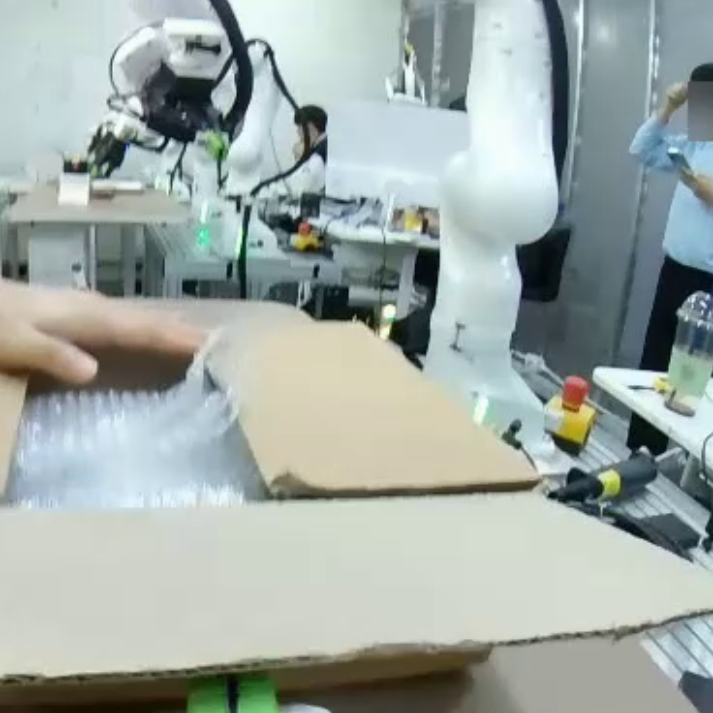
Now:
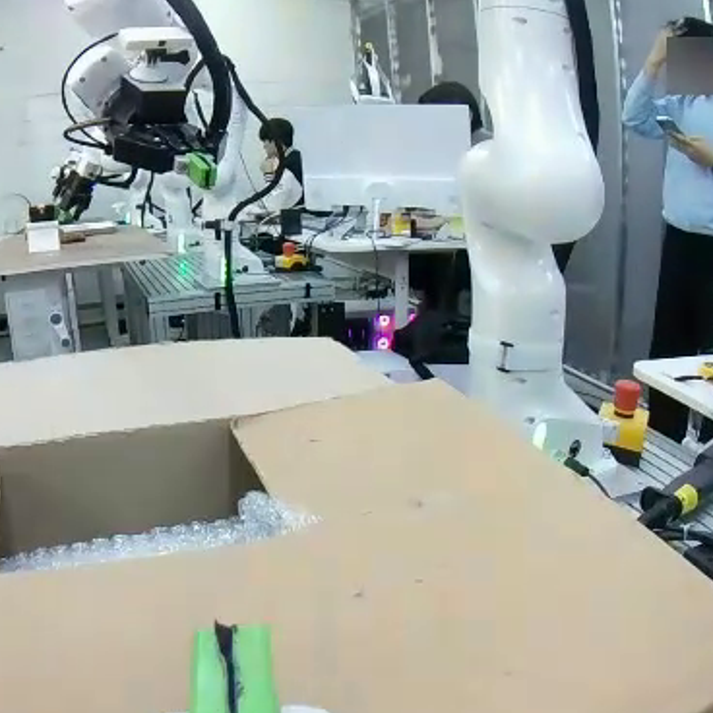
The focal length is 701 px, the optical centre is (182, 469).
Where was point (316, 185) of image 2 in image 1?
[338, 173]
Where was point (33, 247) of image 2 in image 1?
[63, 198]
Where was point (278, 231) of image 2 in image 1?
[297, 213]
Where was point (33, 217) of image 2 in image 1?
[67, 169]
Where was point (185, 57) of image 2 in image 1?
[217, 49]
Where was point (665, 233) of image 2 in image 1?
[663, 264]
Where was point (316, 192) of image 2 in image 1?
[337, 181]
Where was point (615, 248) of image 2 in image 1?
[622, 276]
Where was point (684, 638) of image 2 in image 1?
[465, 471]
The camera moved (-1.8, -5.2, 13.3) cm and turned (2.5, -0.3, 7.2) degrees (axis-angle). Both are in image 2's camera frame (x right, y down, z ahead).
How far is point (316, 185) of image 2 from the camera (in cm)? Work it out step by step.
In image 1: (338, 173)
Lens distortion: too large to triangulate
Estimated depth ≈ 229.6 cm
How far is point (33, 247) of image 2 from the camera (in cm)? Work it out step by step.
In image 1: (63, 198)
Lens distortion: too large to triangulate
Estimated depth ≈ 225.0 cm
